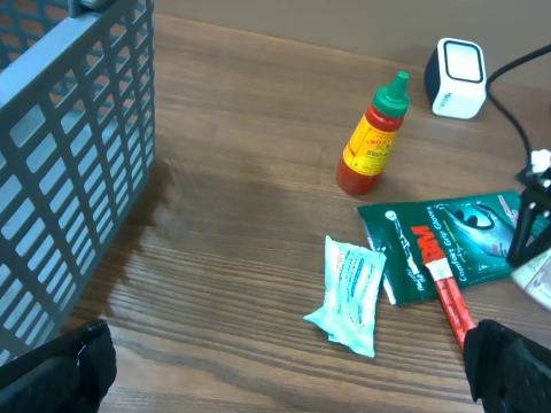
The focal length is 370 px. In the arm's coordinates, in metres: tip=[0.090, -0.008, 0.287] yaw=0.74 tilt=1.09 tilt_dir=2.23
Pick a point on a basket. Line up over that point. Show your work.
Basket: at (39, 64)
Going straight down, the gripper lands: below the image
Gap right in the image ≈ -0.127 m
Gap up in the image ≈ 0.139 m
Image right, in the arm's axes = (cos(yaw), sin(yaw)) = (cos(0.74), sin(0.74)) = (0.738, 0.674)
Image up, in the arm's axes = (-sin(yaw), cos(yaw)) = (-0.674, 0.738)
Move = gap right * image right + gap up * image up = -0.127 * (0.738, 0.674) + 0.139 * (-0.674, 0.738) = (-0.187, 0.017) m
Target = tip + move = (0.090, -0.008) + (-0.187, 0.017) = (-0.097, 0.009) m
Length of the move = sqrt((-0.187)^2 + 0.017^2) = 0.188 m
Lined up before moving (within 0.02 m)? 0.188 >= 0.02, so no
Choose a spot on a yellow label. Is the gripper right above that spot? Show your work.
Yellow label: at (369, 147)
Going straight down, the gripper lands: below the image
Gap right in the image ≈ 0.126 m
Gap up in the image ≈ 0.302 m
Image right, in the arm's axes = (cos(yaw), sin(yaw)) = (cos(0.74), sin(0.74)) = (0.738, 0.674)
Image up, in the arm's axes = (-sin(yaw), cos(yaw)) = (-0.674, 0.738)
Move = gap right * image right + gap up * image up = 0.126 * (0.738, 0.674) + 0.302 * (-0.674, 0.738) = (-0.111, 0.308) m
Target = tip + move = (0.090, -0.008) + (-0.111, 0.308) = (-0.021, 0.300) m
Length of the move = sqrt((-0.111)^2 + 0.308^2) = 0.327 m
Lined up (within 0.02 m)? 0.327 >= 0.02, so no
